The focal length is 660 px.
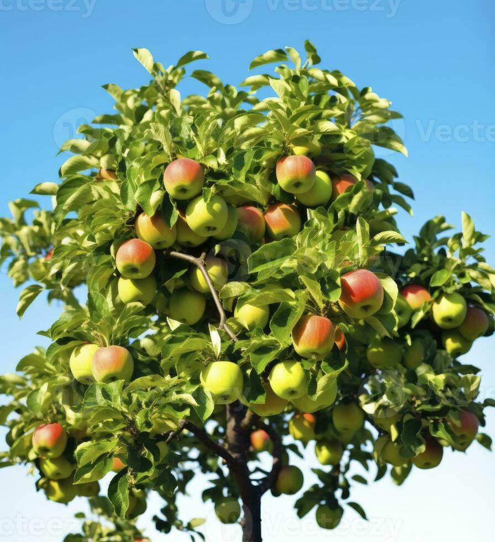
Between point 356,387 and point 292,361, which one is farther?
point 356,387

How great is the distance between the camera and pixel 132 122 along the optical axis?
201 inches

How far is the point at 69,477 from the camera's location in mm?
5004

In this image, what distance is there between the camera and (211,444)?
4.27 m

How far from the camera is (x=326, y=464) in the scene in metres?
5.89

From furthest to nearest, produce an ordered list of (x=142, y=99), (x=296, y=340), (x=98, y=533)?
(x=98, y=533) → (x=142, y=99) → (x=296, y=340)

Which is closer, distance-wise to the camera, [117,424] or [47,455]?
[117,424]

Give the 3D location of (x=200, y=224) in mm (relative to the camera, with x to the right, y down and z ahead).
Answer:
(-271, -265, 3814)

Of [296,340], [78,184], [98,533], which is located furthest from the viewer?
[98,533]

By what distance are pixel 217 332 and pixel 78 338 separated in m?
0.98

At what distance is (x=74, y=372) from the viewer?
3984 millimetres

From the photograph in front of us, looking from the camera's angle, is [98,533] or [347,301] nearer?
[347,301]

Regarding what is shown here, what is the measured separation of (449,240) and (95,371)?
2796mm

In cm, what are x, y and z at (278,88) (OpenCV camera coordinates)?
(20, -119, 432)

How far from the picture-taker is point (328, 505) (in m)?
5.82

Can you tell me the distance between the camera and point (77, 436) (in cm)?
481

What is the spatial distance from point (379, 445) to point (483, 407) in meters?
0.87

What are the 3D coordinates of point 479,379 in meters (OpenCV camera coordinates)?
(1.65, 0.77, 4.71)

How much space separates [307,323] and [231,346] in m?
0.47

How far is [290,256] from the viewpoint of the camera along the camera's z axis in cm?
335

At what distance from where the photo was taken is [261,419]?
532 cm

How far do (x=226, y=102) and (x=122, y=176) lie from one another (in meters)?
1.40

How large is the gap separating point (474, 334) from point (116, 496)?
9.72 feet
